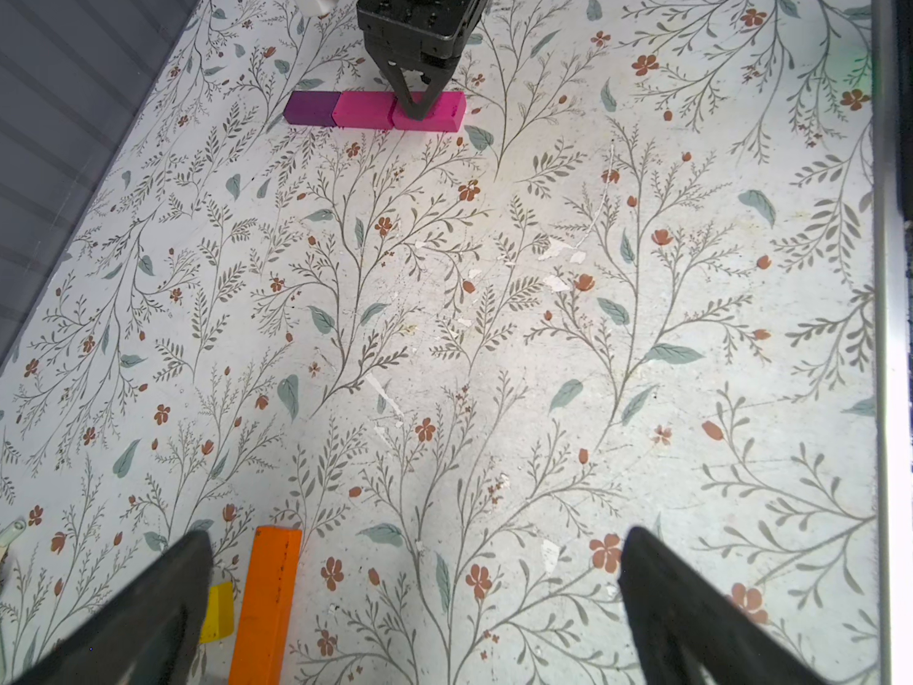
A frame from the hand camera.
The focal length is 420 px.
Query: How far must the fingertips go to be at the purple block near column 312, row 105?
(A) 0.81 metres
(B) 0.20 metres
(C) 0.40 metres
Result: (C) 0.40 metres
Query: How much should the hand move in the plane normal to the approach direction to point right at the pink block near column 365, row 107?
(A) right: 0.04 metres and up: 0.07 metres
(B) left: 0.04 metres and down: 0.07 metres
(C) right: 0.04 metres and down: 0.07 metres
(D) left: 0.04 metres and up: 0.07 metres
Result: (D) left: 0.04 metres and up: 0.07 metres
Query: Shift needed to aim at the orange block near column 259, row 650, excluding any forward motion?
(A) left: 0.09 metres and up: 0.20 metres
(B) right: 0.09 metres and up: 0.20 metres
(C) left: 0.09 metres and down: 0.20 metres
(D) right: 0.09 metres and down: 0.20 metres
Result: (C) left: 0.09 metres and down: 0.20 metres
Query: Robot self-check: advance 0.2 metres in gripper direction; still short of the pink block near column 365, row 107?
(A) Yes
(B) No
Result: (A) Yes
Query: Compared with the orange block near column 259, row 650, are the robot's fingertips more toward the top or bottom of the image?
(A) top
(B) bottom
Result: (A) top
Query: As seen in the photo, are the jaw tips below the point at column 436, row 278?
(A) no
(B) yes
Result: (B) yes
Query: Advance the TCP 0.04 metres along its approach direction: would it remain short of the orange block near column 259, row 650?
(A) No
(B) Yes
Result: (B) Yes
